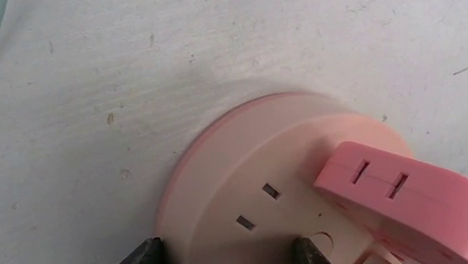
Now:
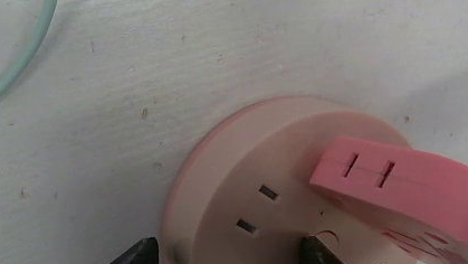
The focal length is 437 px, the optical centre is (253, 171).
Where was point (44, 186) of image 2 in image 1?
[0, 197]
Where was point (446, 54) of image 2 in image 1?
[427, 51]
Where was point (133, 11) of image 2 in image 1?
[96, 9]
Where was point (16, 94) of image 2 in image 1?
out of view
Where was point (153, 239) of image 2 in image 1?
on the gripper
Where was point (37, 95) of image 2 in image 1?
out of view
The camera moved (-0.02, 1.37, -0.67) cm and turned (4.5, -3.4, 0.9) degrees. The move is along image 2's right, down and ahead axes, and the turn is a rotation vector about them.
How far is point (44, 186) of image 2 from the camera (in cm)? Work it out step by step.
Match in image 1: (0, 197)
Lens distortion: small
Without the rotation = (0, 197) rotated by (-4.5, 3.4, -0.9) degrees = (32, 234)
Shift in y = 234 - 186 = 48 px
Pixels from centre = 234 - 171 = 63 px
Depth = (focal length · move down - pixels from centre · move ahead) / shift = (437 · 1.37 - 63 · (-0.67)) / 48 = (598.69 - (-42.21)) / 48 = 640.9 / 48 = 13.4 cm
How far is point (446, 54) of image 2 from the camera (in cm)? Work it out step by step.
Match in image 1: (427, 51)
Lens distortion: small
Without the rotation = (427, 51) rotated by (-4.5, 3.4, -0.9) degrees = (453, 82)
Shift in y = 82 - 54 = 28 px
Pixels from centre = 82 - 171 = -89 px
Depth = (focal length · move down - pixels from centre · move ahead) / shift = (437 · 1.37 - (-89) · (-0.67)) / 28 = (598.69 - 59.63) / 28 = 539.06 / 28 = 19.3 cm
